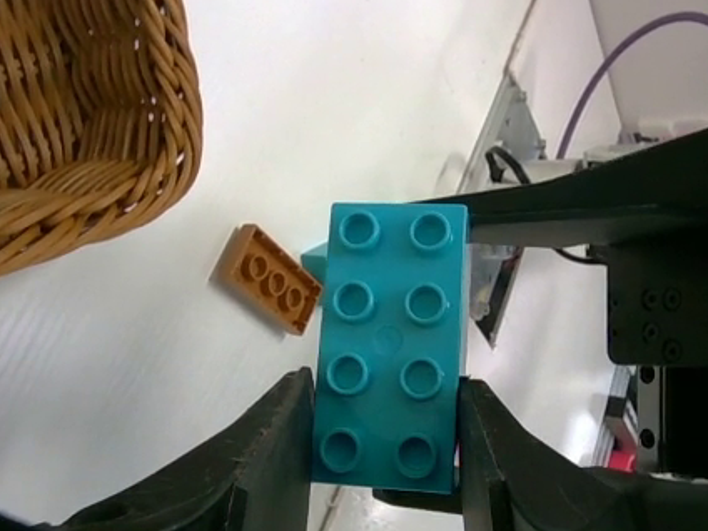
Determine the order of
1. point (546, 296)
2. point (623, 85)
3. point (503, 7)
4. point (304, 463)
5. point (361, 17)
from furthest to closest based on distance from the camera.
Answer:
point (623, 85)
point (546, 296)
point (503, 7)
point (361, 17)
point (304, 463)

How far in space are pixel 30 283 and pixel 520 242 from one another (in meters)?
0.187

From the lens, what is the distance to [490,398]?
12.3 cm

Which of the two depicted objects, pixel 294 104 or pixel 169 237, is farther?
pixel 294 104

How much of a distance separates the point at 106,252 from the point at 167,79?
3.45 inches

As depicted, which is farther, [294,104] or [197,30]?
[294,104]

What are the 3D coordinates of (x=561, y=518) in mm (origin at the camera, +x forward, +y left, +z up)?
(66, -22, -27)

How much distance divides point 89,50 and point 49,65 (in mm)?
16

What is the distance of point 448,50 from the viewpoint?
0.491 meters

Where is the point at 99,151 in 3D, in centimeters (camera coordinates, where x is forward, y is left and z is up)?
(25.3, 9.3, 4.2)

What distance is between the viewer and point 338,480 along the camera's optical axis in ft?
0.453

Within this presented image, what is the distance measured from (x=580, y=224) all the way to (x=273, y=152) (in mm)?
228

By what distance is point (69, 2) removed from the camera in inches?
9.77

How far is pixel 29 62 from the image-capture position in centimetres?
24.6

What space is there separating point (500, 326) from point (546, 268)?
4.55 inches

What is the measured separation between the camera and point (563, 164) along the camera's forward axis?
0.511 meters

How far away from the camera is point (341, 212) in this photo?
15.0 centimetres

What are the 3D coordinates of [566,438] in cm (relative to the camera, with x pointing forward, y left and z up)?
(74.4, -25.2, -20.5)

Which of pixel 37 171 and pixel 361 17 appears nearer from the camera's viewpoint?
pixel 37 171

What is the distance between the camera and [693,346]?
17.1cm

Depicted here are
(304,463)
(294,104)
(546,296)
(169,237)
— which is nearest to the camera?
(304,463)

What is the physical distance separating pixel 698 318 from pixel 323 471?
110 millimetres

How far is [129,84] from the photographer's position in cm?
24.2
